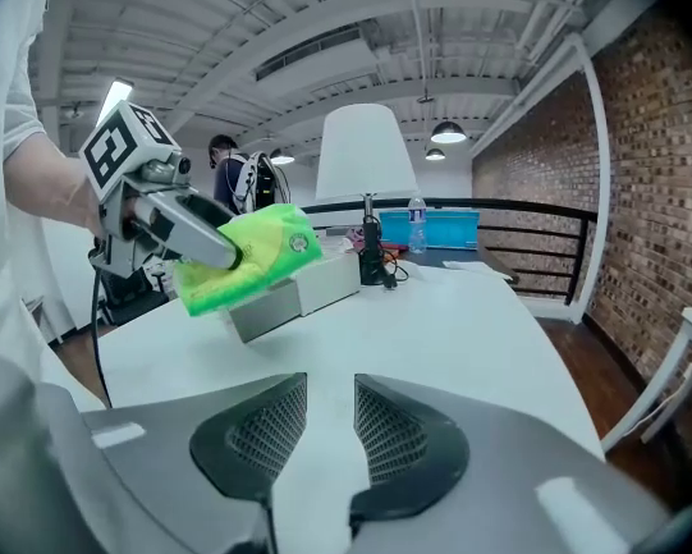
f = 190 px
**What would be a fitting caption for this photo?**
Gripper holding a green packet over a table

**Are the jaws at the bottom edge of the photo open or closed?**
Open

**Taking depth into account, what's the distance between the container seen at (287, 302) and the surface at (209, 338)? (Unit: inches)**
6.0 in.

**Please report the distance between the lens and the container seen at (287, 302). (Unit: inches)**
11.8 in.

**What depth would a depth sensor at the camera report for the surface at (363, 178)? (Unit: inches)**
12.6 in.

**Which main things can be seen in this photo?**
A white table, a table lamp, a green packet, a pale box, a blue bin, a bottle, grippers and people.

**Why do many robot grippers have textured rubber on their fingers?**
The texture and rubber add friction, so held objects are less likely to slip.

